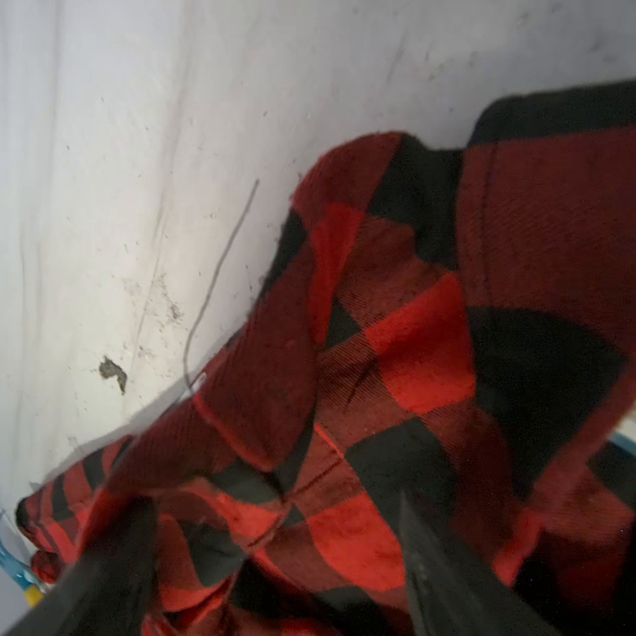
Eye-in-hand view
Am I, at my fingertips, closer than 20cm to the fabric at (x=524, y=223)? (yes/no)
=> Yes.
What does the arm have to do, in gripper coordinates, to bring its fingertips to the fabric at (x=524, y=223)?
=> 5.4cm to the right, then 6.9cm up, then 1.2cm forward.
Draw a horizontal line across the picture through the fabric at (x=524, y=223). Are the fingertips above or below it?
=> Below.
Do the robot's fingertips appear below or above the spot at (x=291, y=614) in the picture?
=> Above.
